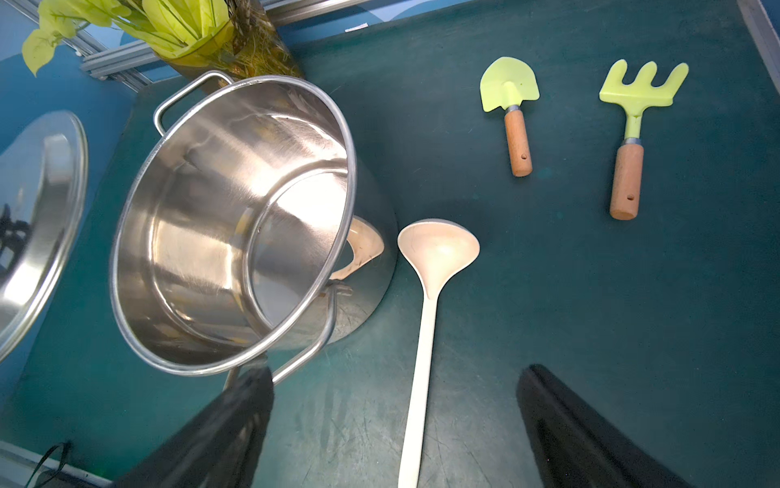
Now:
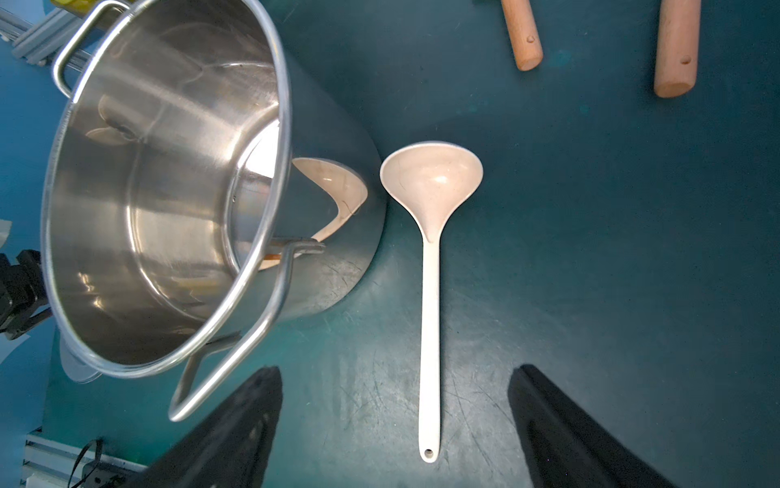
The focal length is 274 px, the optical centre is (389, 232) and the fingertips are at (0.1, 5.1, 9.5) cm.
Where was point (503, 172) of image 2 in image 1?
[494, 251]
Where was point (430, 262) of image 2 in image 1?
[428, 316]
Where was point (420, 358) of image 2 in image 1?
[409, 401]
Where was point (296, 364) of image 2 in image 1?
[292, 392]
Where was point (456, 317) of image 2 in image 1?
[443, 368]
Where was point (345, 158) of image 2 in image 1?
[372, 217]
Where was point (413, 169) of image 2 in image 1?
[424, 237]
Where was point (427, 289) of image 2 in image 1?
[423, 340]
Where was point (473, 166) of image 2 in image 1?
[471, 243]
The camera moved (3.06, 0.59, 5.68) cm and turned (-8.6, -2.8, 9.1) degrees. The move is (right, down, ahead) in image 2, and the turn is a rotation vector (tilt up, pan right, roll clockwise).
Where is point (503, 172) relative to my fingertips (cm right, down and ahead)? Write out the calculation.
Same point in image 1: (494, 251)
Lens distortion: small, but non-square pixels can throw off triangulation
Depth by eye ≈ 27.1 cm
Right of the camera ≈ 11.3 cm
Down from the camera ≈ -5.5 cm
From the fingertips = (right, down, depth) - fingertips = (11.3, -5.5, 27.1) - (0.1, 5.1, 9.5) = (11.2, -10.6, 17.6) cm
Between the fingers? no
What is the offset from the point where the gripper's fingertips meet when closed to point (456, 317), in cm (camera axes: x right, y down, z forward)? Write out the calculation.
Same point in image 1: (443, 368)
Lens distortion: small
Without the rotation = (443, 368) rotated by (8.6, 2.8, -9.1) degrees = (470, 311)
Shift in x = 470 - 456 = 14 px
Pixels from centre = 470 - 389 = 81 px
Depth = (focal length × move right - pixels from centre × move ahead) / shift = (274 × 3.06 - 81 × 5.68) / 14 = (838.44 - 460.08) / 14 = 378.36 / 14 = 27.0 cm
Right of the camera ≈ 6.6 cm
Down from the camera ≈ 7.8 cm
From the fingertips = (right, down, depth) - fingertips = (6.6, 7.8, 27.0) - (0.1, 5.1, 9.5) = (6.5, 2.7, 17.5) cm
Between the fingers? no
